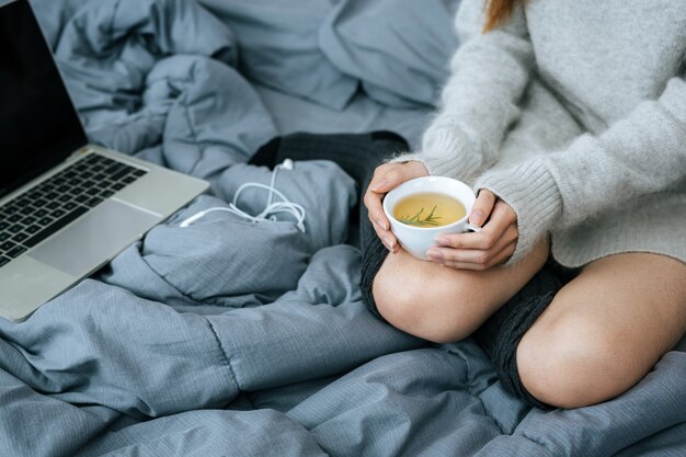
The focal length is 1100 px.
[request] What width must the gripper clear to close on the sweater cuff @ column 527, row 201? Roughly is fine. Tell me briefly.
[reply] Edge to edge, the sweater cuff @ column 527, row 201 spans 0.1 metres.
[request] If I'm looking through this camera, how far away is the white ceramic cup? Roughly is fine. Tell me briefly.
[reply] The white ceramic cup sits 1.2 metres from the camera.
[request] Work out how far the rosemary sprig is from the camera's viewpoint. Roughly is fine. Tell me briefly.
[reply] The range from the camera to the rosemary sprig is 1.2 metres.
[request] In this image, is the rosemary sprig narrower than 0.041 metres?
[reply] Yes
